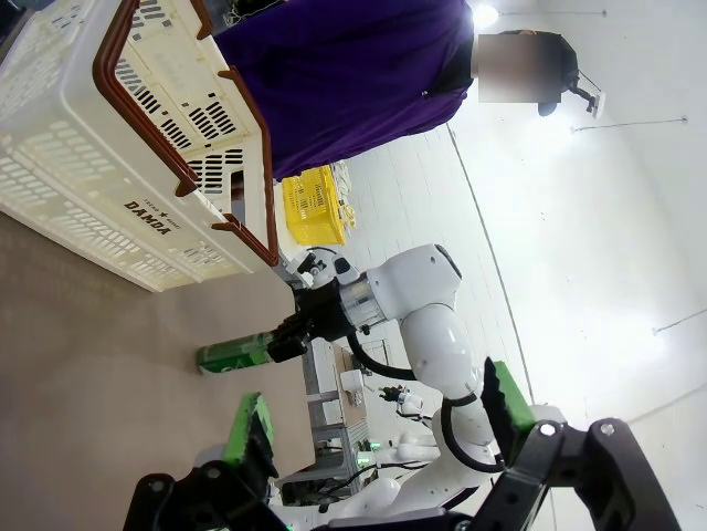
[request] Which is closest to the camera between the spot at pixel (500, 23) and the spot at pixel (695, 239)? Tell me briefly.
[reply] Should be the spot at pixel (695, 239).
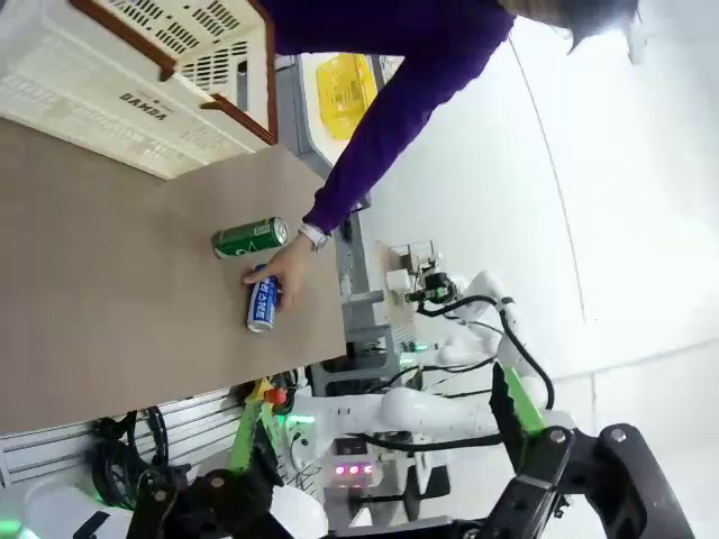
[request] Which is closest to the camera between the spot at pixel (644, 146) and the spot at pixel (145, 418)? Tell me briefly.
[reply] Should be the spot at pixel (145, 418).
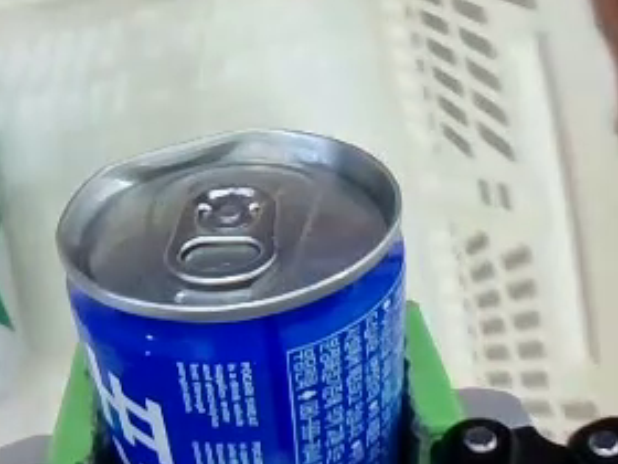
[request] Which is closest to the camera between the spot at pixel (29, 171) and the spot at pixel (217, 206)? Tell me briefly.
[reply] Should be the spot at pixel (217, 206).
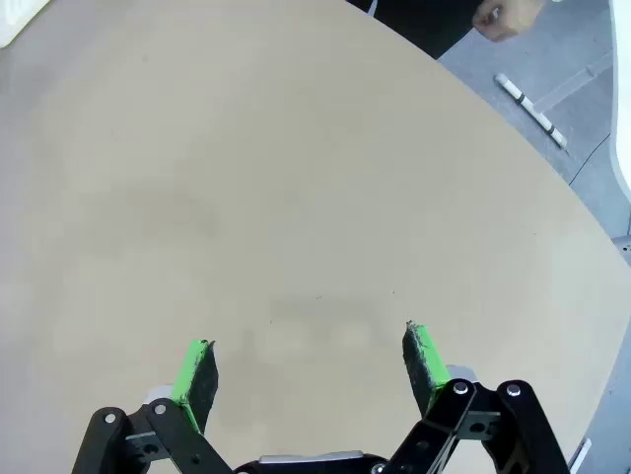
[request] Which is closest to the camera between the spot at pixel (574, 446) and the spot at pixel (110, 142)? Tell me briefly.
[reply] Should be the spot at pixel (110, 142).
